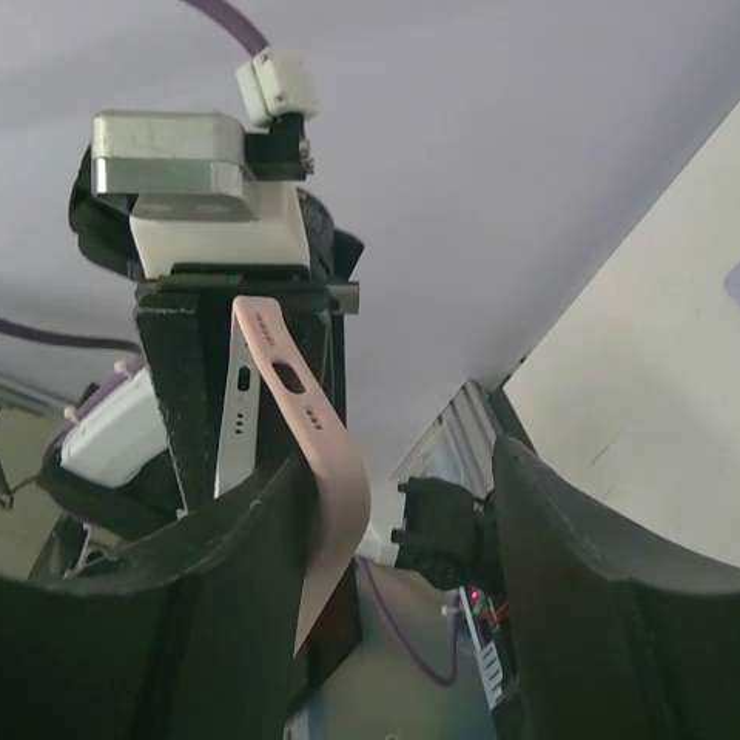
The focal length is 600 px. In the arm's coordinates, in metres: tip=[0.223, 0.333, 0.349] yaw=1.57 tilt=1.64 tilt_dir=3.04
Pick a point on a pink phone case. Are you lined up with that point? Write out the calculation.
Pink phone case: pixel (326, 443)
Going straight down, the gripper lands: right of the picture
Error right in the picture ≈ 0.005 m (as if seen from straight overhead; perspective puts the point's pixel left of the landing spot)
Error up in the picture ≈ -0.014 m
Picture right, in the arm's axes = (cos(yaw), sin(yaw)) = (cos(1.57), sin(1.57)) = (0.001, 1.000)
Picture up, in the arm's axes = (-sin(yaw), cos(yaw)) = (-1.000, 0.001)
Move = error right × picture right + error up × picture up = 0.005 × (0.001, 1.000) + (-0.014) × (-1.000, 0.001) = (0.014, 0.005) m
Target = tip + move = (0.223, 0.333) + (0.014, 0.005) = (0.237, 0.338) m
Length of the move = √(0.014² + 0.005²) = 0.015 m
Lined up (within 0.02 m)? 0.015 < 0.02, so yes
